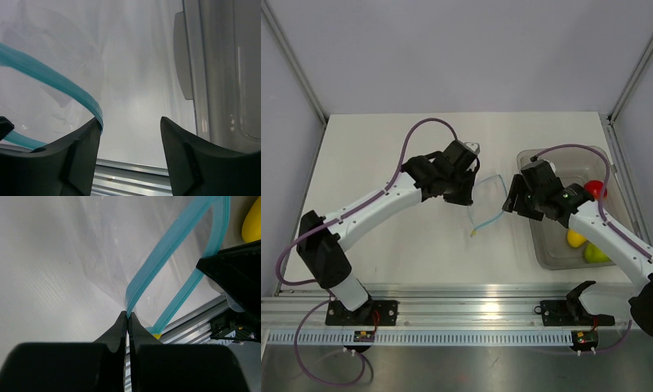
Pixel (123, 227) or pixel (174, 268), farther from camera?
Pixel (174, 268).
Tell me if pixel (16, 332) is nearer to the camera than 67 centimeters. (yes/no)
Yes.
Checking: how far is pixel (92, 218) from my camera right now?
About 26.4 centimeters.
